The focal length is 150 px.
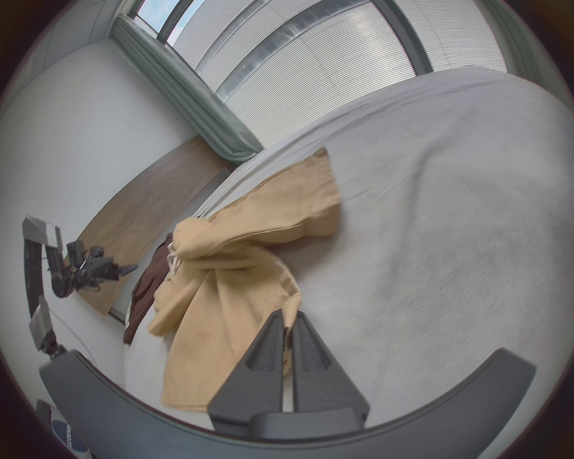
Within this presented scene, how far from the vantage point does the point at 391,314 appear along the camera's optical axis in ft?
0.206

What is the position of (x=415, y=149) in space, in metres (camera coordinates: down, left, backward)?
(-0.087, -0.138, -0.124)

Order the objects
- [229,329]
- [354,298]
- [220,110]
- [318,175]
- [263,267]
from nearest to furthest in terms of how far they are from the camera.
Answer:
[354,298] → [229,329] → [263,267] → [318,175] → [220,110]

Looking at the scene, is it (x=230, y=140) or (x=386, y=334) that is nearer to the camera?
(x=386, y=334)

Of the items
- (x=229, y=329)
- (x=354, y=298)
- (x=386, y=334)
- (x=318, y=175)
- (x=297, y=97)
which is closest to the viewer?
(x=386, y=334)

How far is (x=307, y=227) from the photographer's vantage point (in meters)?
0.116

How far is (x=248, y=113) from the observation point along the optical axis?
1.034m

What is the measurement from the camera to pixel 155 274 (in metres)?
0.380

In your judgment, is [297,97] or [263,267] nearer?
[263,267]

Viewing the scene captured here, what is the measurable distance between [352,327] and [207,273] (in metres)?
0.176

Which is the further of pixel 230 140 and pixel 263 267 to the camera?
pixel 230 140

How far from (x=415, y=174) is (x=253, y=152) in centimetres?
132.5

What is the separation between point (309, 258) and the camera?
123 mm

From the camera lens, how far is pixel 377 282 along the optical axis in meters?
0.078

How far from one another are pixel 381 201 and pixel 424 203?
34 mm

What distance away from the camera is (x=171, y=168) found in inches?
36.11

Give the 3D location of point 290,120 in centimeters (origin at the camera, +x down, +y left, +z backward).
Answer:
(-81.6, -2.3, -101.1)

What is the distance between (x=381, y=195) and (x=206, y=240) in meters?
0.173

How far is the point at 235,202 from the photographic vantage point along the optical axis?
1.260 feet

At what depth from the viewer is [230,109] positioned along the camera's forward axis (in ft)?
3.378

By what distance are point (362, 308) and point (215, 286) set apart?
15.3 cm

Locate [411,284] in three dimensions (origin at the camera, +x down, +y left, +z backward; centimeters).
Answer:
(2.9, -6.5, -6.5)

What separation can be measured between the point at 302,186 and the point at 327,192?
54mm
